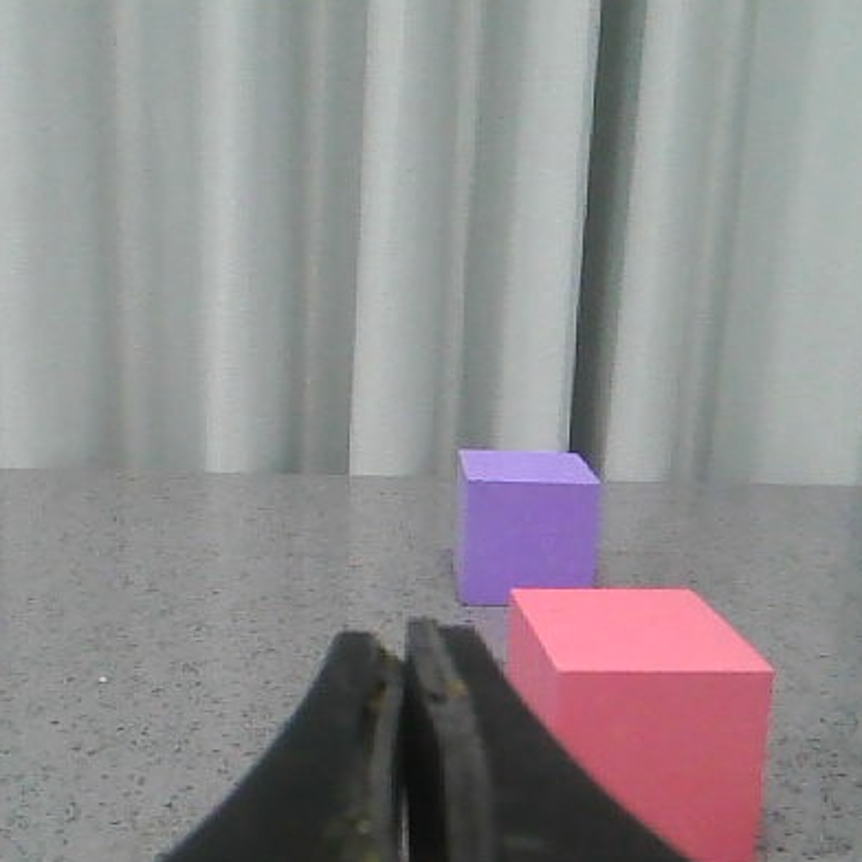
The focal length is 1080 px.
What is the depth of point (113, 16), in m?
0.675
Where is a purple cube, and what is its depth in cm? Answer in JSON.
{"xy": [526, 526], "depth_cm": 48.6}
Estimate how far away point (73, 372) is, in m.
0.710
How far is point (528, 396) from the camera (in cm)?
73.1
